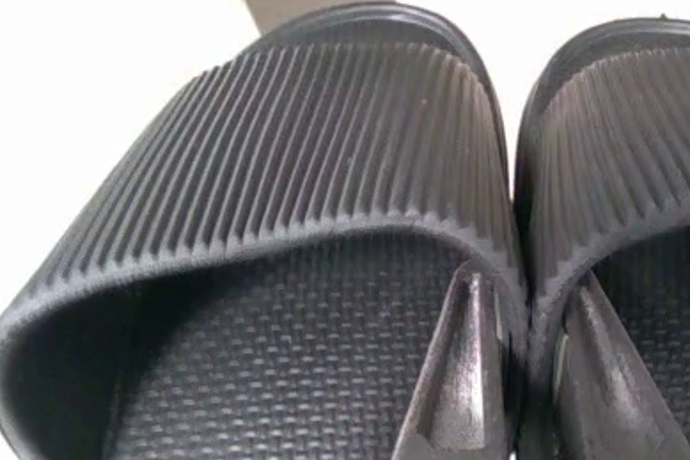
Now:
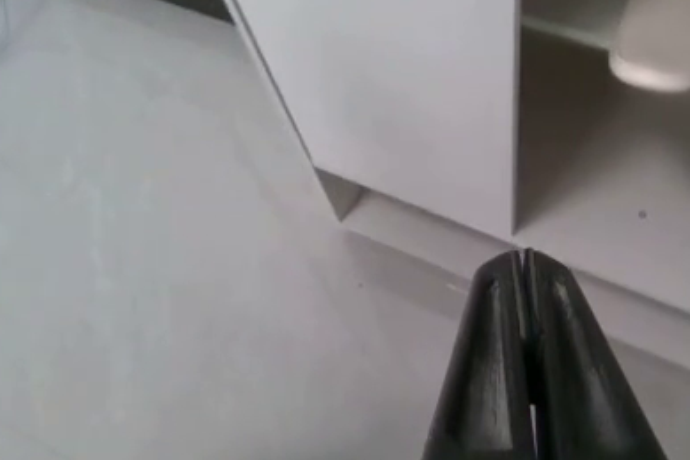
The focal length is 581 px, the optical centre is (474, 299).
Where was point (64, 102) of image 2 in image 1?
out of view
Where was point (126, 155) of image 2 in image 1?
out of view
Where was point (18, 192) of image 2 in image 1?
out of view
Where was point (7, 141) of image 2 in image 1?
out of view
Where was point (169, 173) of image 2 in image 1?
out of view
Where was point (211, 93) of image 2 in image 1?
out of view
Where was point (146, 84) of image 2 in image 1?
out of view
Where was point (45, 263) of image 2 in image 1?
out of view
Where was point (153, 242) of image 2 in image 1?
out of view
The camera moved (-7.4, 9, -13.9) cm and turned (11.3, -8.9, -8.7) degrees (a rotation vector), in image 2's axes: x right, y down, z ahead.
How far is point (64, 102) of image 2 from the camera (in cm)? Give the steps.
In image 1: out of view, so can't triangulate
Depth ≈ 101.7 cm
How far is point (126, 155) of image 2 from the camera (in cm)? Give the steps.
In image 1: out of view, so can't triangulate
Depth ≈ 95.0 cm
